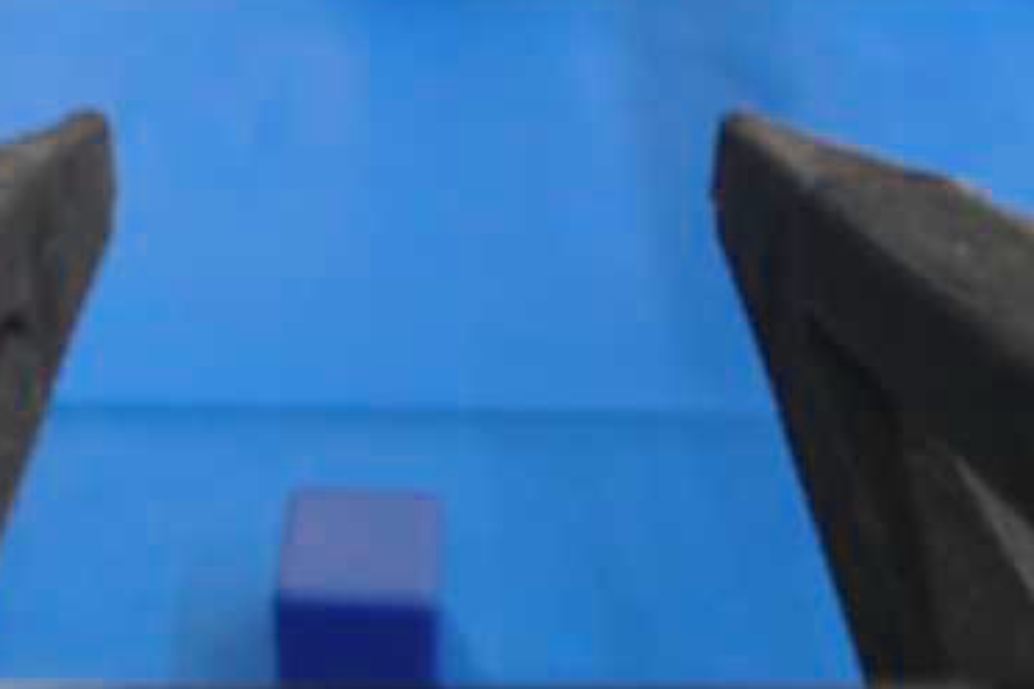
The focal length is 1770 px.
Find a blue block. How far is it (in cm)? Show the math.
Pixel: (362, 551)
Edge pixels: (279, 586), (437, 592)
Size in pixels = sqrt((437 - 279)^2 + (592 - 586)^2) = 158 px
True size ≈ 3.8 cm
Distance from the camera = focal length * true size / size in pixels = 1770 * 3.8 / 158 = 42.6 cm
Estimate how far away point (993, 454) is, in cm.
10.2
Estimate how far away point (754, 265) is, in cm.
15.2
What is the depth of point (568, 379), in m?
0.549
